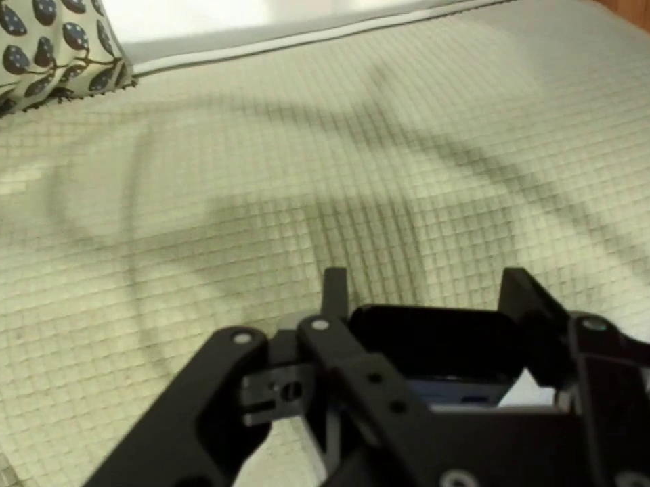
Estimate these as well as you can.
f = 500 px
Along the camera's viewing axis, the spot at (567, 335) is 4.7 in out.
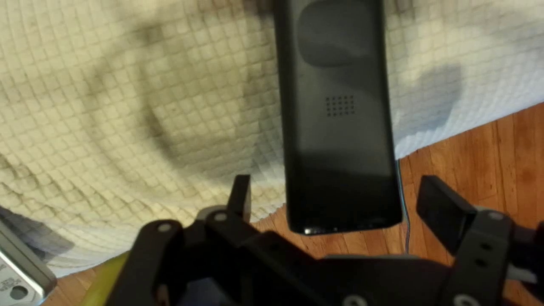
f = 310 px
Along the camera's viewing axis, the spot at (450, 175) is 37.1 in out.
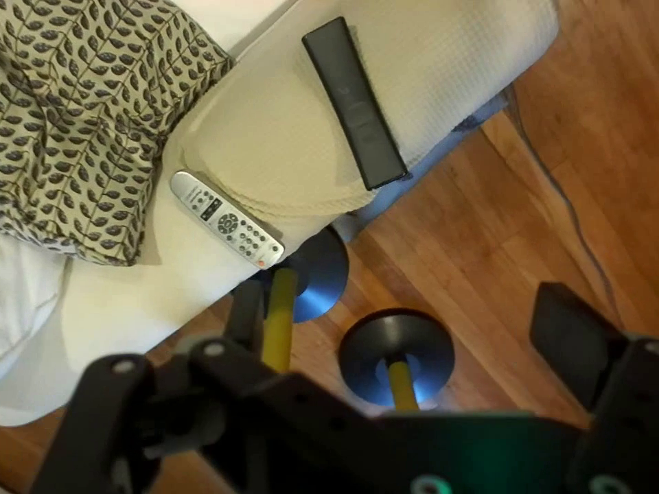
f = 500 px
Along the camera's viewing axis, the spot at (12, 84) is 23.3 in out.
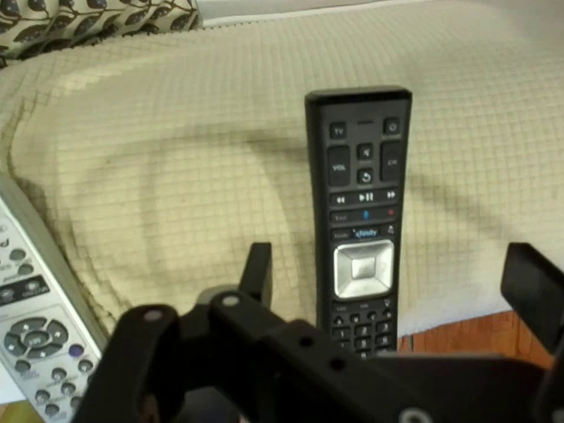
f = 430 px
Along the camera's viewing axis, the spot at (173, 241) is 9.5 in out.
